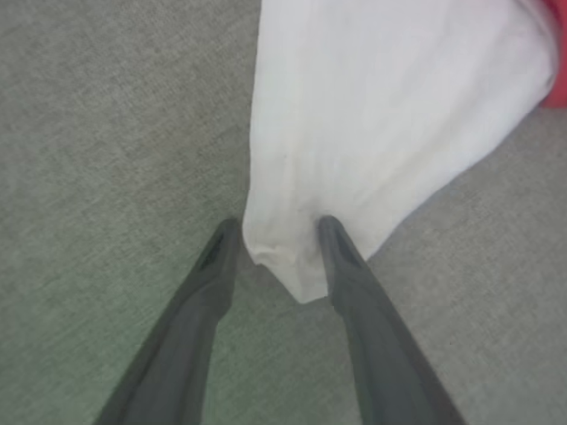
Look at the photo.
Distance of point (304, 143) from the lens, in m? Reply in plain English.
The distance between the lens and point (304, 143) is 0.097 m.
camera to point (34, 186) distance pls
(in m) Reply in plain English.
The image puts point (34, 186) at a depth of 0.092 m.
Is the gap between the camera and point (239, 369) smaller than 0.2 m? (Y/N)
Y
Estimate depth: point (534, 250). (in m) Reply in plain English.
The distance from the camera to point (534, 250) comes out to 0.101 m.
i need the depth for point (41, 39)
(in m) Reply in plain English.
In this image, the depth of point (41, 39) is roughly 0.091 m.
